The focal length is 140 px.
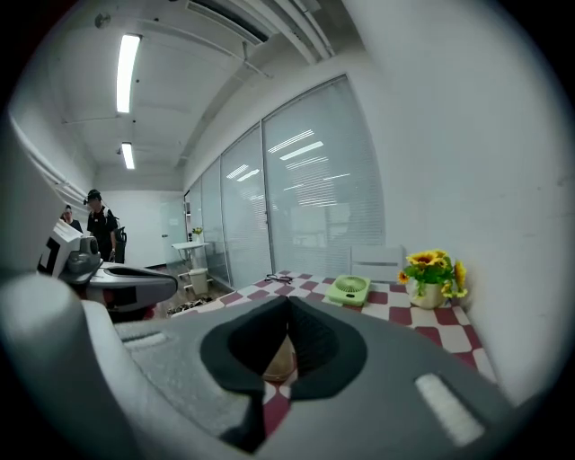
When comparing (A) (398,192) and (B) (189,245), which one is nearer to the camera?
(A) (398,192)

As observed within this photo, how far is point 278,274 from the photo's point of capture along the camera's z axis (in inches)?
27.99

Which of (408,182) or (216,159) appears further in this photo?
(216,159)

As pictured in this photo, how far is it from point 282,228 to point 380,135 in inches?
44.69

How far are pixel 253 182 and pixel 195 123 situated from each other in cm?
243.8

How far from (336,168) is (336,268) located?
30.99 inches

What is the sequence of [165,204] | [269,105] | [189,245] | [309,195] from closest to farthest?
[309,195] → [269,105] → [189,245] → [165,204]

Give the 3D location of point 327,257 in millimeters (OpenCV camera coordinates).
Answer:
(316, 229, 1073)

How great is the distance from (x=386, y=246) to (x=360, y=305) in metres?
0.596

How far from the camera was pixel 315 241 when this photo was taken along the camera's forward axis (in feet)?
3.705

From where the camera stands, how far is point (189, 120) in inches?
80.48

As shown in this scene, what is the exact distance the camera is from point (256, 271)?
5.453ft

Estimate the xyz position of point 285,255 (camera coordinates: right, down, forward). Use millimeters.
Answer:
(-36, 265, 1349)

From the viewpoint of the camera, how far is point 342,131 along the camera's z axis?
90.0 cm

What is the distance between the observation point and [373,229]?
0.849 metres

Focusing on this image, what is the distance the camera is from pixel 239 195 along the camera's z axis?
1763 mm

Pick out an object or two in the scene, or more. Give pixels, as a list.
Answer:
- case [280,364]

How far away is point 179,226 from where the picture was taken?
147.14 inches
